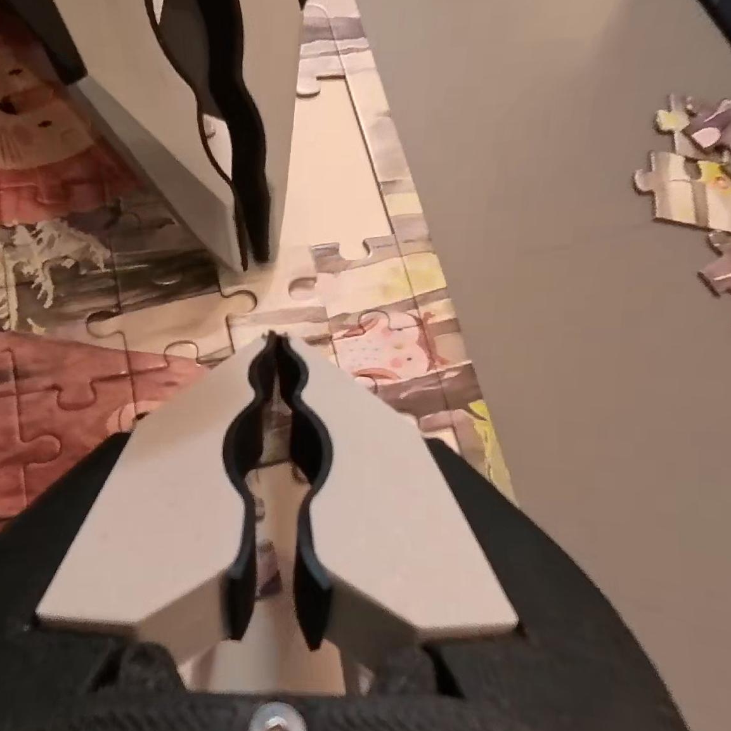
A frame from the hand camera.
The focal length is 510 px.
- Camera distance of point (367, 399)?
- 10.6 centimetres
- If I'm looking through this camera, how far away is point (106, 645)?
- 5.5 centimetres
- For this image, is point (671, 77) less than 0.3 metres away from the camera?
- yes
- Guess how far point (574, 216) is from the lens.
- 20.8 centimetres
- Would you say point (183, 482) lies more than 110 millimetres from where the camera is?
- no
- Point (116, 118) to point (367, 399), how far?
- 8.7 centimetres
